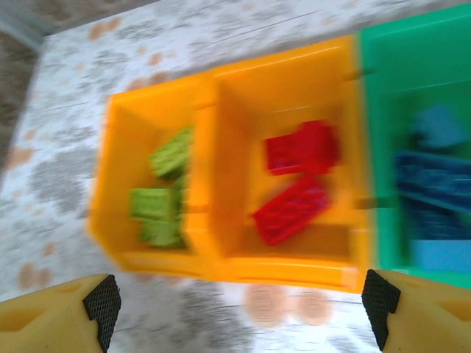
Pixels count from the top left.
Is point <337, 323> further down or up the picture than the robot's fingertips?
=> Point <337, 323> is further down in the picture.
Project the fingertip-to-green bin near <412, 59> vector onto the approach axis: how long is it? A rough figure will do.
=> Close to 15 cm.
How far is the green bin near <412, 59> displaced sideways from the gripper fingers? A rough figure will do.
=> I'd say 13 cm to the right.
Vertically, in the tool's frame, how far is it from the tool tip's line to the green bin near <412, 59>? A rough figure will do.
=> Nudge it 6 cm up.
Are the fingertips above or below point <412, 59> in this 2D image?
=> In the 2D image, the fingertips are below point <412, 59>.
